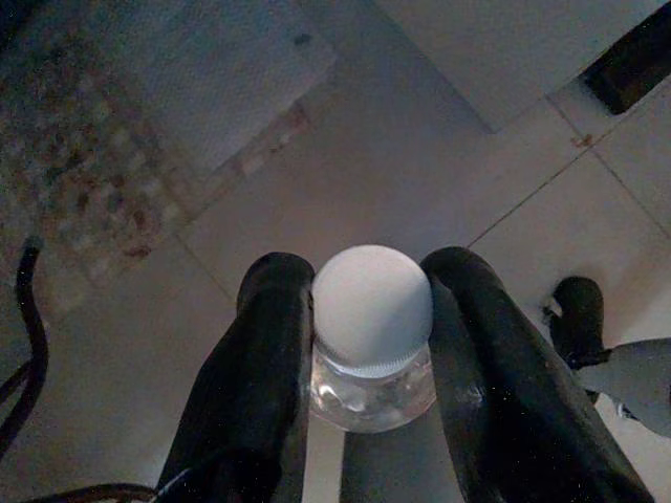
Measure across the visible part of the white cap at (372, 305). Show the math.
True size ≈ 2.7 cm
Opposite edges: (368, 245), (377, 377)
Apparent size = √((377 − 368)² + (377 − 245)²) = 132 px
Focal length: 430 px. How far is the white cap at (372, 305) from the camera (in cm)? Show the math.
Depth = focal length × true size ÷ apparent size = 430 × 2.7 ÷ 132 = 8.8 cm
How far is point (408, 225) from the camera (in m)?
0.633
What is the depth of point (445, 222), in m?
0.627
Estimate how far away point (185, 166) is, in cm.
68.3
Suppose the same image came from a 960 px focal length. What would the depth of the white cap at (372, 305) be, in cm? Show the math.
Depth = focal length × true size ÷ apparent size = 960 × 2.7 ÷ 132 = 19.6 cm
